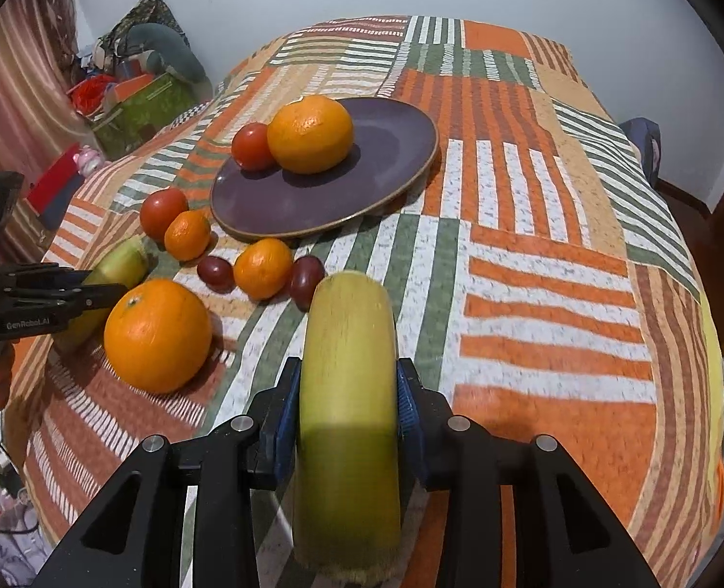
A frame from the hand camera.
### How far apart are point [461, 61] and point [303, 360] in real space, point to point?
45.5 cm

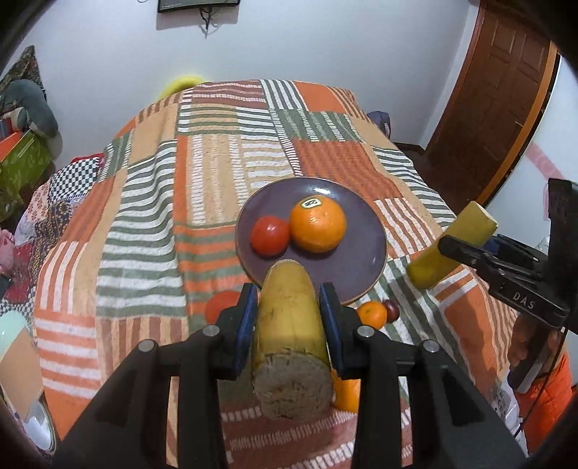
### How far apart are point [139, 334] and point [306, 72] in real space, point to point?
142.1 cm

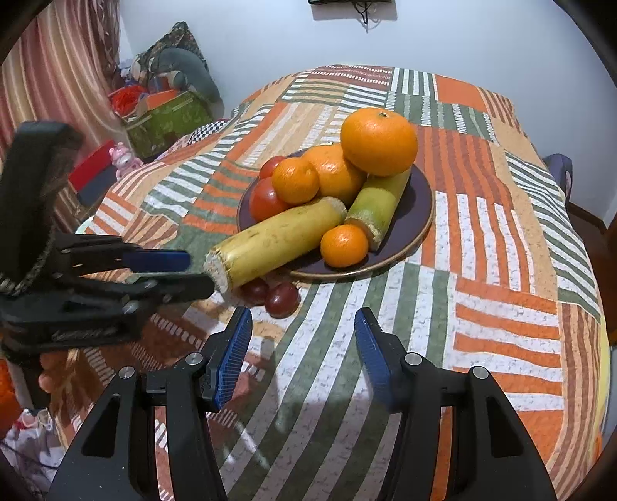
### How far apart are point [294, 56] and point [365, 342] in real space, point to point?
141.5 cm

